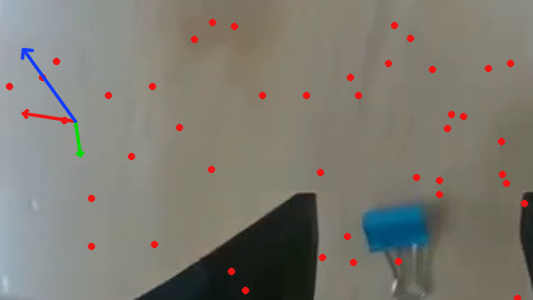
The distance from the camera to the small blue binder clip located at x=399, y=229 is 126 millimeters.
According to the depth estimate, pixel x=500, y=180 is 121 millimeters from the camera.
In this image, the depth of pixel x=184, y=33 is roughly 142 millimeters.
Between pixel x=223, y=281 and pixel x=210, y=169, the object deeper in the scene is pixel x=210, y=169.
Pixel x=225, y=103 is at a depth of 141 millimeters.
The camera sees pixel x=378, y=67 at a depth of 127 millimeters.
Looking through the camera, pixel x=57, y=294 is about 164 millimeters away.
